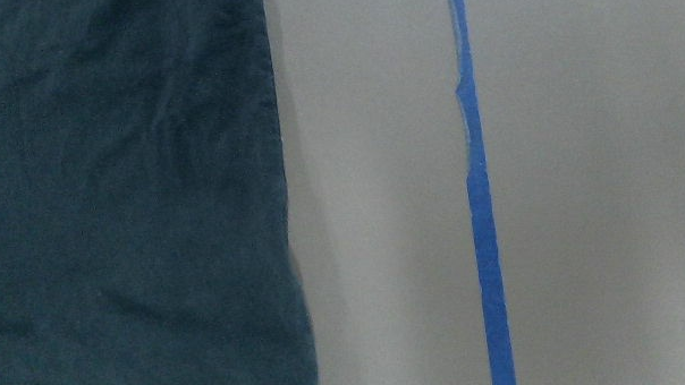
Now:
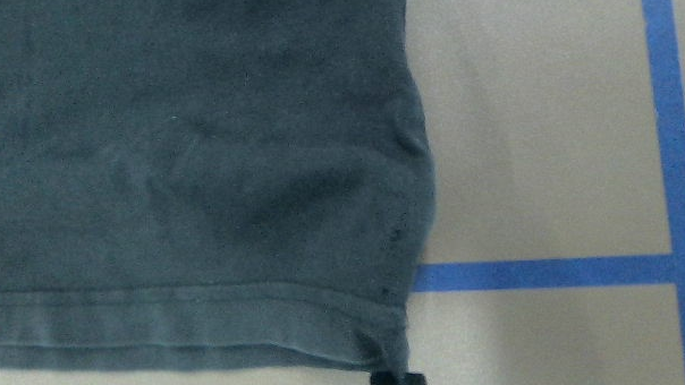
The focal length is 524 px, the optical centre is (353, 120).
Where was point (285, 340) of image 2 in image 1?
out of view
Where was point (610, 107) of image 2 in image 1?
[446, 283]
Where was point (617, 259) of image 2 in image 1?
out of view
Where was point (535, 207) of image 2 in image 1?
[390, 367]
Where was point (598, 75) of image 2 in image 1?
[436, 256]
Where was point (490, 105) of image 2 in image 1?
[353, 282]
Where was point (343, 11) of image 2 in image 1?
[235, 204]
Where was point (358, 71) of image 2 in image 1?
[248, 255]
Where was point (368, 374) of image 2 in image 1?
out of view
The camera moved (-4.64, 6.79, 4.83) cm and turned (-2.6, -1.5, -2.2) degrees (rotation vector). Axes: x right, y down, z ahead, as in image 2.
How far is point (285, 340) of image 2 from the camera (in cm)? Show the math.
Same point in image 1: out of view, so can't triangulate
Depth by eye ≈ 19.2 cm
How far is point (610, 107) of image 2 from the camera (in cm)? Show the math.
Same point in image 1: (446, 283)
Lens distortion: small
Without the rotation = (446, 283) rotated by (2.6, 1.5, 2.2) degrees = (453, 262)
Shift in x = 453 - 610 = -157 px
Pixels from centre = 453 - 353 = 100 px
Depth = (focal length · move right - pixels from centre · move ahead) / shift = (524 · (-4.64) - 100 · 4.83) / (-157) = (-2431.36 - 483) / (-157) = -2914.36 / (-157) = 18.6 cm
